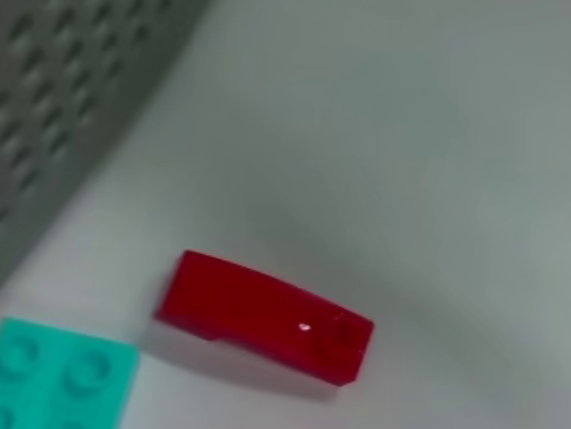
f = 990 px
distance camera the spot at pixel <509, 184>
0.250 metres
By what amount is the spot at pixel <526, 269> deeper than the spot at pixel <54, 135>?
0.038 metres
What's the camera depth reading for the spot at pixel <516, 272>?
0.241 metres
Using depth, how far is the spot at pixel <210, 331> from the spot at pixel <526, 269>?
0.078 metres
